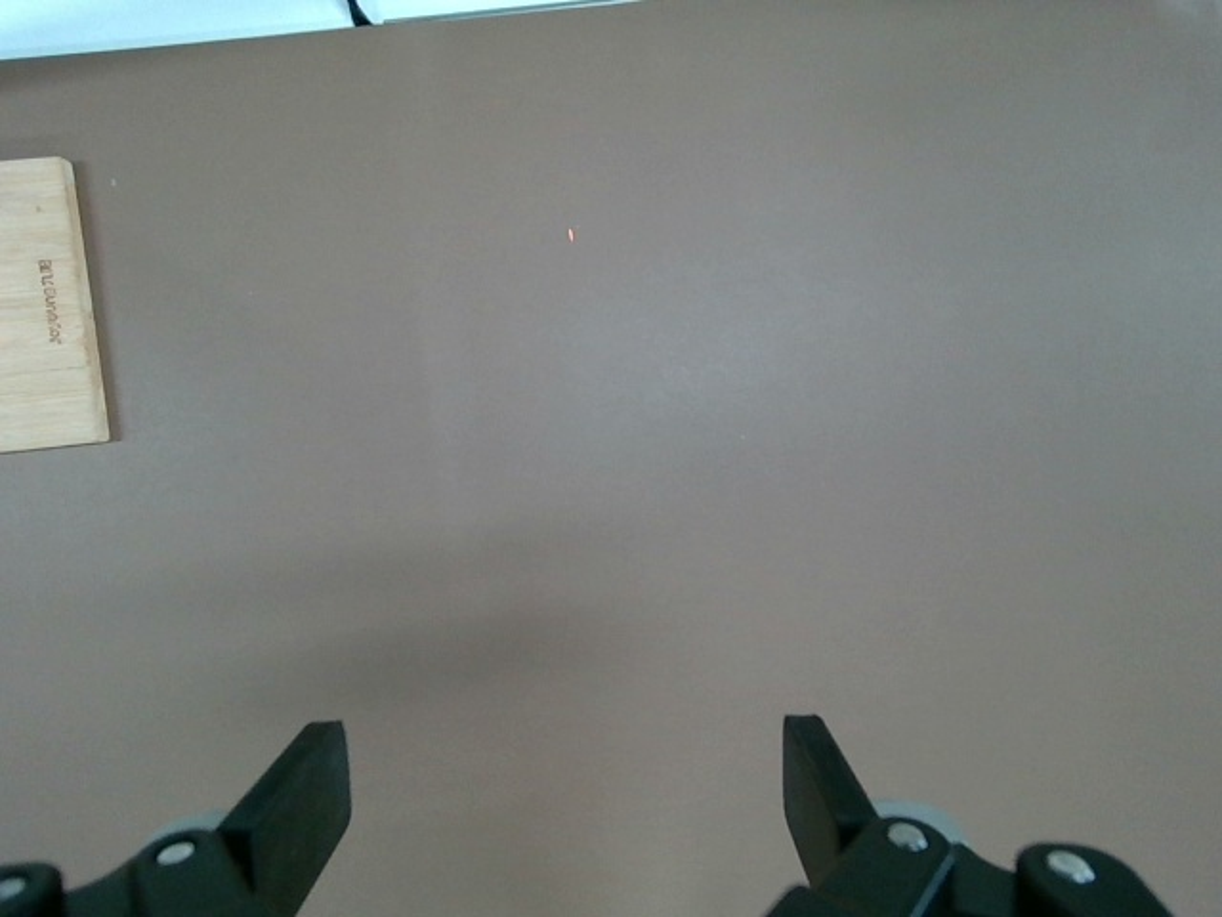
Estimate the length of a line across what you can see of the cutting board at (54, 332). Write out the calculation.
Physical size ≈ 24.2 cm
Edge pixels: (54, 159), (54, 446)
Size in the image = 446 − 159 = 287 px
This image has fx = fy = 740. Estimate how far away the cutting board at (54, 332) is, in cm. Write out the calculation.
Depth = focal length × physical size ÷ size in the image = 740 × 24.2 ÷ 287 = 62.4 cm
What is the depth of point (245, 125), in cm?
63.0
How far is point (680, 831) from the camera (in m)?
0.66
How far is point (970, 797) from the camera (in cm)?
66.3
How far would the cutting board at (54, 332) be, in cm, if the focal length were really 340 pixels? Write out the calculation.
Depth = focal length × physical size ÷ size in the image = 340 × 24.2 ÷ 287 = 28.7 cm
